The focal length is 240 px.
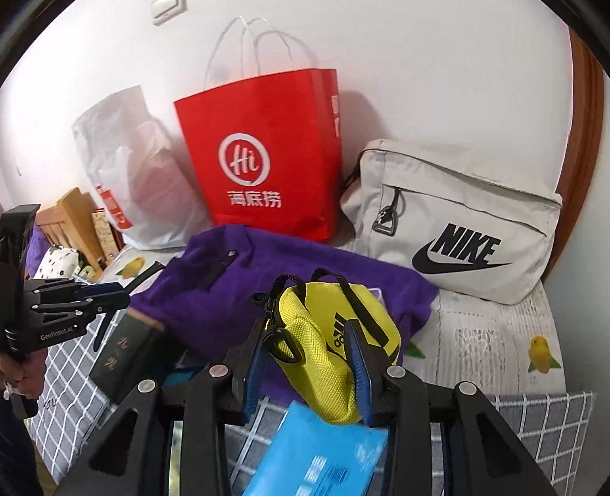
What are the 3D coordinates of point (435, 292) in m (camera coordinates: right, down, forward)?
(0.178, 0.058, 0.297)

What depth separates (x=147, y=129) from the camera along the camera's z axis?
12.41 inches

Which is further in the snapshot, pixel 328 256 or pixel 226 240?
pixel 226 240

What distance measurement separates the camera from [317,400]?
9.8 centimetres

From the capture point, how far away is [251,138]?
0.303m

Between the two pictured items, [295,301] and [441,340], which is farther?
[441,340]

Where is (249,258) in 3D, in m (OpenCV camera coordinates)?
(-0.091, 0.017, 0.391)

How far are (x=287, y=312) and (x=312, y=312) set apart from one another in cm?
1.7

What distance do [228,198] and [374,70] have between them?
0.322 meters

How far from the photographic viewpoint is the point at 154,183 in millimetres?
358

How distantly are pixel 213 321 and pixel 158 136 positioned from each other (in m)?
0.343

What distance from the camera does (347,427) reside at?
5.90 inches

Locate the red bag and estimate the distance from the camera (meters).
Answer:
[262, 158], 0.319 meters

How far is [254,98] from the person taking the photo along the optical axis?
26.4 centimetres

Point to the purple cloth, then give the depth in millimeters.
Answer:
[231,298], 333 millimeters

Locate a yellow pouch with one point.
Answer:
[330, 341]

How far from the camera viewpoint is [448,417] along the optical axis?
0.056m

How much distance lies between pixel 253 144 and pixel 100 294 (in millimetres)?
261

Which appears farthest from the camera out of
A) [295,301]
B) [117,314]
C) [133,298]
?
[117,314]

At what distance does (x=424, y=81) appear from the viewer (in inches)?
11.34
